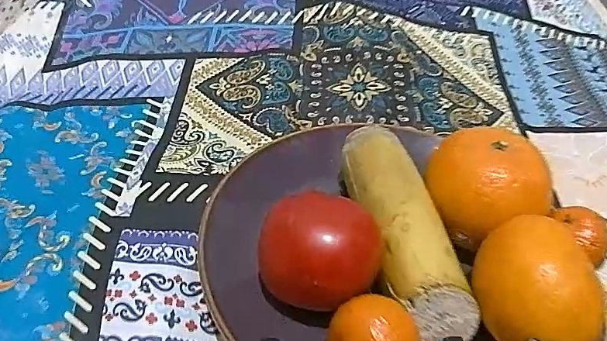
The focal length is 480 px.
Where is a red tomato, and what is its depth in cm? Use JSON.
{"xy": [322, 246], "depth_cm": 16.9}
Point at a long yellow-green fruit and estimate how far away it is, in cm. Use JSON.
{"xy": [421, 266], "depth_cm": 18.2}
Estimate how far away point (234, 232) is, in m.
0.204
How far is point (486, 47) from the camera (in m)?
0.362
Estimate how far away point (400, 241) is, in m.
0.191
